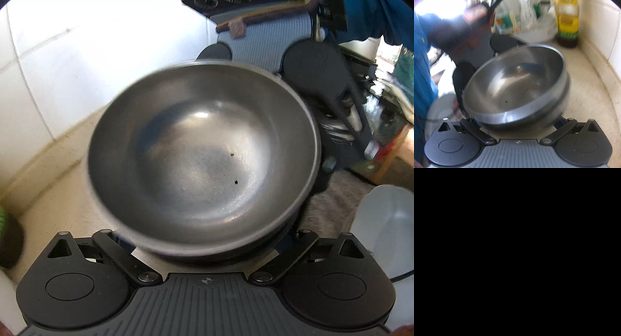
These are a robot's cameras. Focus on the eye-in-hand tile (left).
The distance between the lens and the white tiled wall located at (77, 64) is 207 mm.
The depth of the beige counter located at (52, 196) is 202 mm.
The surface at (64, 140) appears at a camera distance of 238 mm.
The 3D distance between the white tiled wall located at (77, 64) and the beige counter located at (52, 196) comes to 197 mm.
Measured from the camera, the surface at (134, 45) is 267 mm away.
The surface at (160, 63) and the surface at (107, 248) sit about 364 mm from each other.
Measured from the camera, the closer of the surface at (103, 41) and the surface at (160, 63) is the surface at (103, 41).
